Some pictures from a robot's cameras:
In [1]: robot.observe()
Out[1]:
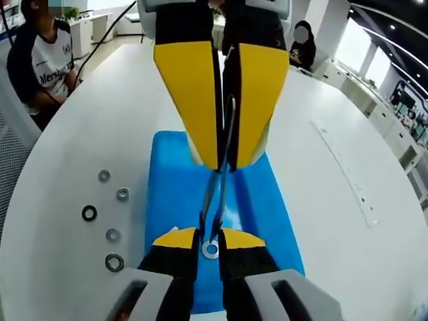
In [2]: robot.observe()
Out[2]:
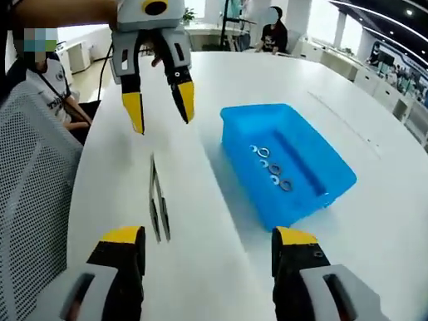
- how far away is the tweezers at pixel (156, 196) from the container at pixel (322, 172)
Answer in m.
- 0.215 m.
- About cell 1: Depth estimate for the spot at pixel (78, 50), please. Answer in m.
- 1.927 m.
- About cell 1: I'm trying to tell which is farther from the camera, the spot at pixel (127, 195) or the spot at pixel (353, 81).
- The spot at pixel (353, 81).
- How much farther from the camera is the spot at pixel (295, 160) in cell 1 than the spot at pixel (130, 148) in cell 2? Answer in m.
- 0.038 m.
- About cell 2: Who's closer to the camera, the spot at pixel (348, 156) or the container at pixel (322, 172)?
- The container at pixel (322, 172).
